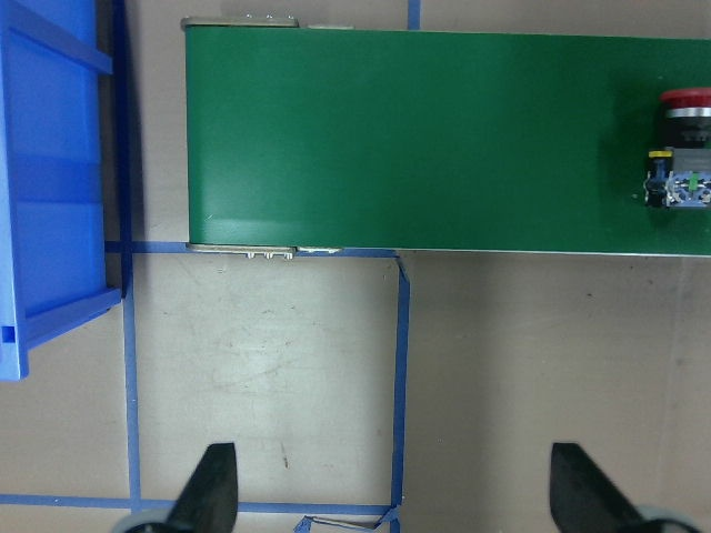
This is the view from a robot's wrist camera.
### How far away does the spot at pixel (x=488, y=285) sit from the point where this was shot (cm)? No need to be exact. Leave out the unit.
45

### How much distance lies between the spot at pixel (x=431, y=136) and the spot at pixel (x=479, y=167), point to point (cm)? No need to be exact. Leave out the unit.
4

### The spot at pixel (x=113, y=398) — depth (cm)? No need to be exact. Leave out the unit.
46

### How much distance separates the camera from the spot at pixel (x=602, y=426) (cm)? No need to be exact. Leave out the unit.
46

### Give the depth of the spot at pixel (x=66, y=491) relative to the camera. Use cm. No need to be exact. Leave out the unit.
48

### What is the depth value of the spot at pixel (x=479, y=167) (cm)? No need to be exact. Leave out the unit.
37

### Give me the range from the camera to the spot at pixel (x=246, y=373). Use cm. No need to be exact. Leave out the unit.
46

